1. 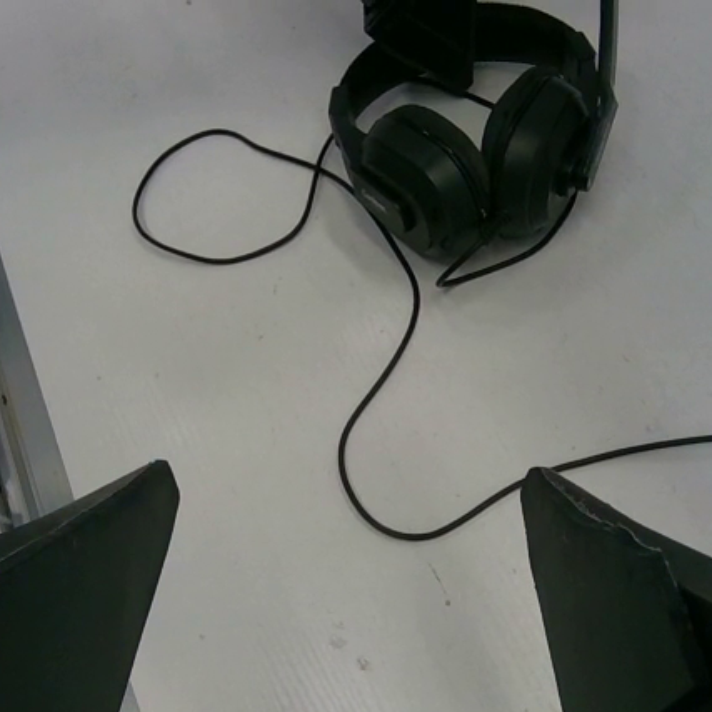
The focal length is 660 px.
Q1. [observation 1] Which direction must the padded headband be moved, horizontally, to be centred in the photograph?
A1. left

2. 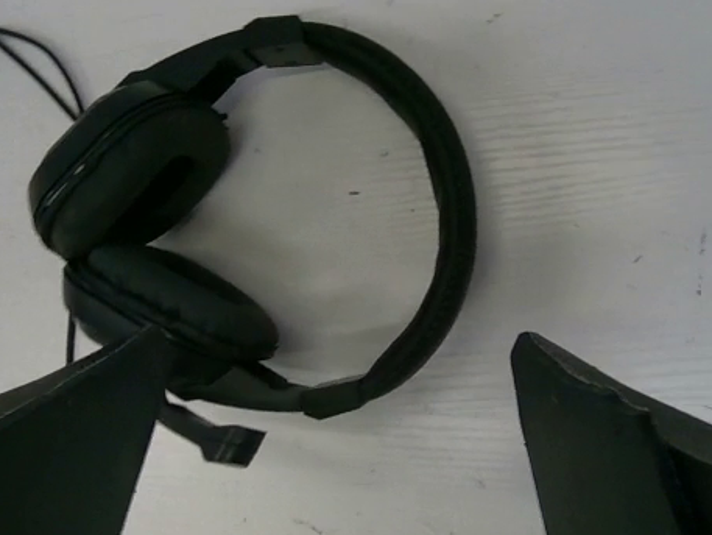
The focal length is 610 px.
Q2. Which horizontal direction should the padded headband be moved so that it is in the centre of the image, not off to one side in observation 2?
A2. right

